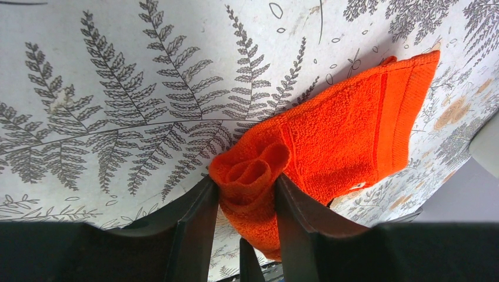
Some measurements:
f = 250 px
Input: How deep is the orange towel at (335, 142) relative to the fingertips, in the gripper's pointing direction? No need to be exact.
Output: Approximately 3 centimetres.
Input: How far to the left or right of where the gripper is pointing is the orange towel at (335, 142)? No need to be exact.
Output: 6 centimetres to the right.
